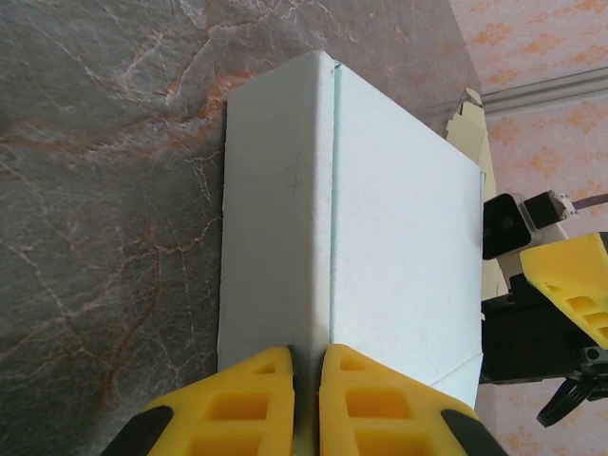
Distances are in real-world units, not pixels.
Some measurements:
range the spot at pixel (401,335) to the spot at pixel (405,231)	3.4 cm
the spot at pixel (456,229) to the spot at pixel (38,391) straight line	15.9 cm
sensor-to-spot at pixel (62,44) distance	8.2 cm
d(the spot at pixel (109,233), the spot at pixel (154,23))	5.9 cm
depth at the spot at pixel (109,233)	8.9 cm
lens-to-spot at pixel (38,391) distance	7.5 cm
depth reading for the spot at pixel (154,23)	10.2 cm
